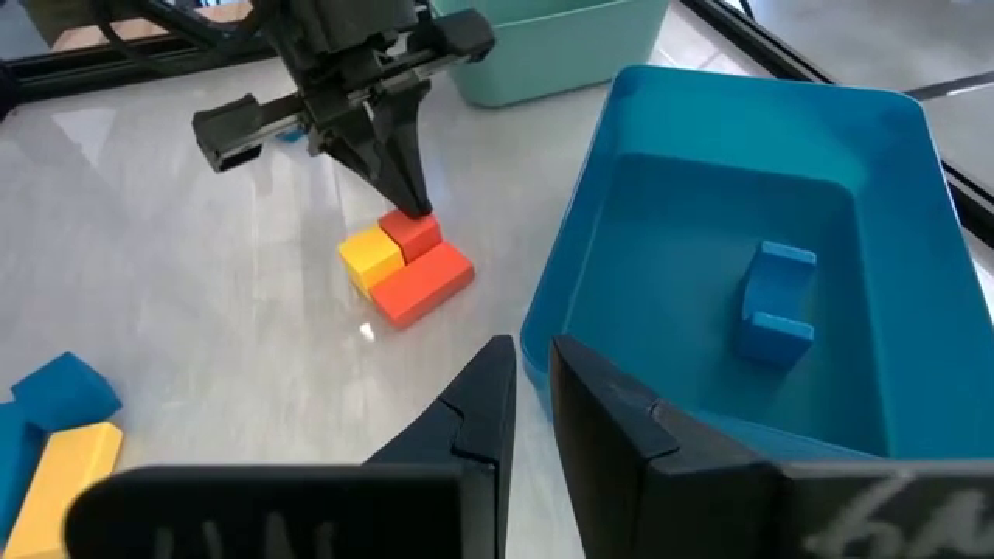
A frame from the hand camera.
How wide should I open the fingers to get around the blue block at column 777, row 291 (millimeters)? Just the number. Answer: 33
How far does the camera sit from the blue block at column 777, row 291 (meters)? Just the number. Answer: 0.279
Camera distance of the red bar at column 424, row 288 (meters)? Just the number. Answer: 0.301
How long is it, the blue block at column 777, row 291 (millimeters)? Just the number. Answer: 66
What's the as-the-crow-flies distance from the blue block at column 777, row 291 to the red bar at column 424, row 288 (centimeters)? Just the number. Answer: 19.9
